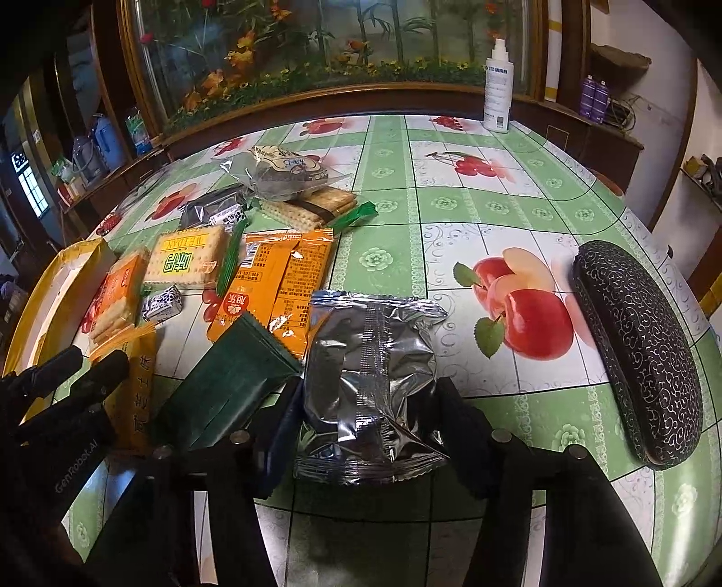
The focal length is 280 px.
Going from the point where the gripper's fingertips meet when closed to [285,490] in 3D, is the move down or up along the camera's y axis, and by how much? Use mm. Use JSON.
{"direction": "down", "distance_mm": 45}

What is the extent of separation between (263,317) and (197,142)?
4.426ft

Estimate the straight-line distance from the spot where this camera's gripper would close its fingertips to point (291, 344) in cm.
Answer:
5.0

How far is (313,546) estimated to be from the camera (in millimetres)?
86

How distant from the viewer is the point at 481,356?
0.134 meters

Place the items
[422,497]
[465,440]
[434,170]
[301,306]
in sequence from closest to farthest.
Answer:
1. [465,440]
2. [422,497]
3. [301,306]
4. [434,170]

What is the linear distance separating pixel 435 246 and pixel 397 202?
6.6cm

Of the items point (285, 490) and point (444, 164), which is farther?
point (444, 164)

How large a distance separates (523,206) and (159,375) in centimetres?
32.4

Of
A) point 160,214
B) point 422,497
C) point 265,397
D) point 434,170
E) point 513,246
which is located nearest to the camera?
point 422,497

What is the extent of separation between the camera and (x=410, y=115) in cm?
40.7

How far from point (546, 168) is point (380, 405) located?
348 mm

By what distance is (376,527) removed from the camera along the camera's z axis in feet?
0.299

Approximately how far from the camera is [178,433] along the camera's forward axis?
0.362ft

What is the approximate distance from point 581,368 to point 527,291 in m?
0.061

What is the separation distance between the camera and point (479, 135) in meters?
0.339

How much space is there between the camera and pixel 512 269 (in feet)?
0.555

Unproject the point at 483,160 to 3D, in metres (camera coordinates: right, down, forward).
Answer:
(0.138, -0.180, 0.279)

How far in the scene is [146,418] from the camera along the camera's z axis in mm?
117

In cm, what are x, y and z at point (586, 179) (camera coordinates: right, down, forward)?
(23.8, -14.3, 20.7)

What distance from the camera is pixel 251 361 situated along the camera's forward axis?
13.3cm

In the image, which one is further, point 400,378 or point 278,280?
point 278,280

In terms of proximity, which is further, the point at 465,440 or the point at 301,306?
the point at 301,306

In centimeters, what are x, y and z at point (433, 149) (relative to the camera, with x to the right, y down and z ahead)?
(8.0, -20.0, 29.7)

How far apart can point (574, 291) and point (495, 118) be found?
356 mm

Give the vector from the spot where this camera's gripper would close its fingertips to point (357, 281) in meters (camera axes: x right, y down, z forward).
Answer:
(-0.008, -0.055, 0.046)

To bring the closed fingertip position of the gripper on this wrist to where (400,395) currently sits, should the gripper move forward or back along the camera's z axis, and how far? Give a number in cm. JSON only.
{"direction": "back", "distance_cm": 2.5}
